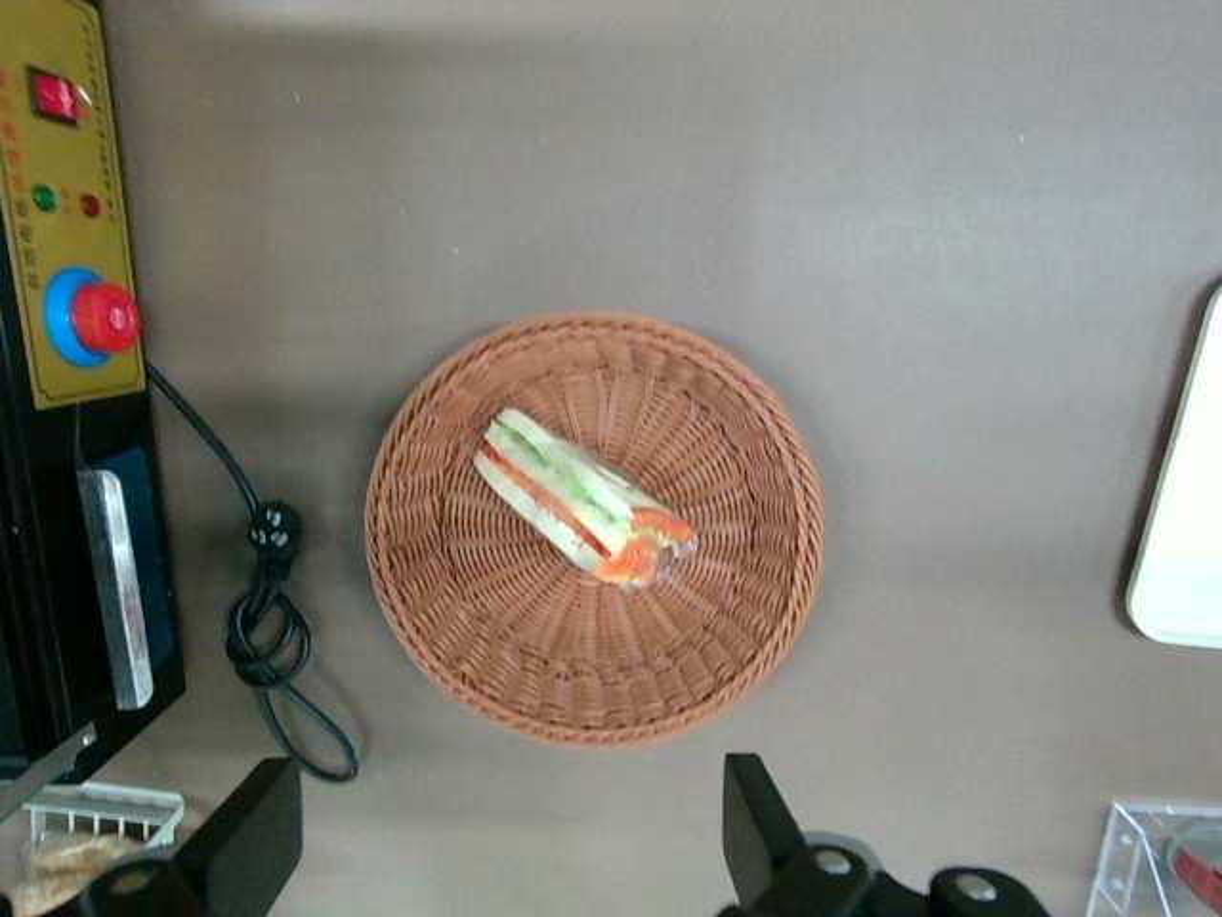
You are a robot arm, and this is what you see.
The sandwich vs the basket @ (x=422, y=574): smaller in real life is the sandwich.
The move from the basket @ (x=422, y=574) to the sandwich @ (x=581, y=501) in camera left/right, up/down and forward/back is 11.3 cm to the right, 5.4 cm up and 8.7 cm back.
